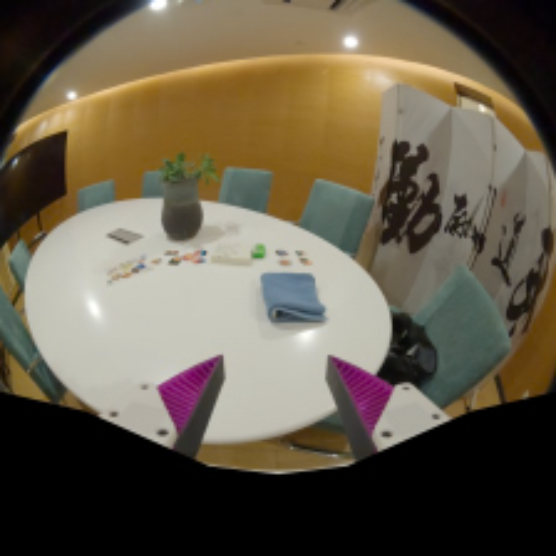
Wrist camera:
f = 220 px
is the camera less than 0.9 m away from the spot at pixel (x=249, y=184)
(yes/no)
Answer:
No.
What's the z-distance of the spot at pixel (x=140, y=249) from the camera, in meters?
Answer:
0.84
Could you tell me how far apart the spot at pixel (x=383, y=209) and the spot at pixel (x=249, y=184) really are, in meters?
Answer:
1.10
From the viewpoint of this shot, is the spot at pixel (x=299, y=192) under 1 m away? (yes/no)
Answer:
No.
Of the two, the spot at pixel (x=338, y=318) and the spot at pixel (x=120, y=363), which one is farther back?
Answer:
spot at pixel (x=338, y=318)
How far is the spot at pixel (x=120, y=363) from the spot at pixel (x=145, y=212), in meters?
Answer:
1.28
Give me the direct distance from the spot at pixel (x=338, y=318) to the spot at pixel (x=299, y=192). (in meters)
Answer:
2.53
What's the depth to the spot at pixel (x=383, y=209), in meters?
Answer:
1.32
